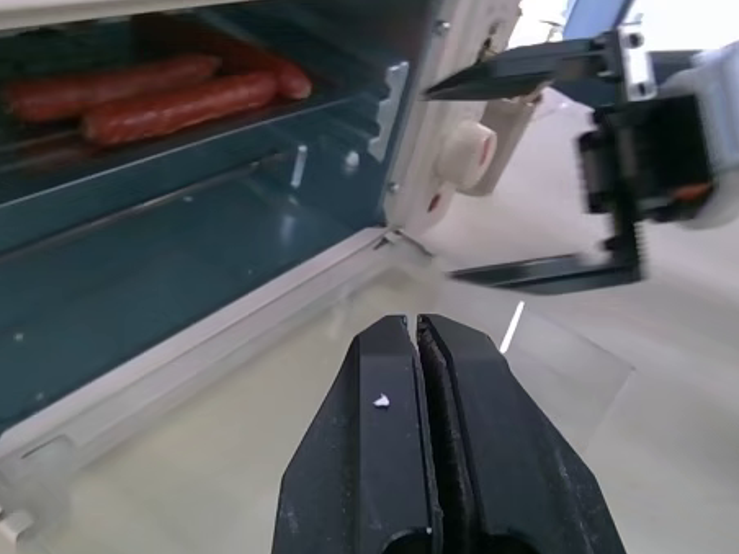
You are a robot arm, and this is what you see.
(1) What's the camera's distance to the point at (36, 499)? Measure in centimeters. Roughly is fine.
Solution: 22
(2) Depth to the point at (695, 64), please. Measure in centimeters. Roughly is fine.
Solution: 23
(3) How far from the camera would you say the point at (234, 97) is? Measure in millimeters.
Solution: 289
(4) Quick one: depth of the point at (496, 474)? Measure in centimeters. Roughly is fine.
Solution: 6
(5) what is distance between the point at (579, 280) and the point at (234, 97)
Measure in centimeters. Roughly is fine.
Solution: 17
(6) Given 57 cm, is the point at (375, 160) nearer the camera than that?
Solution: yes
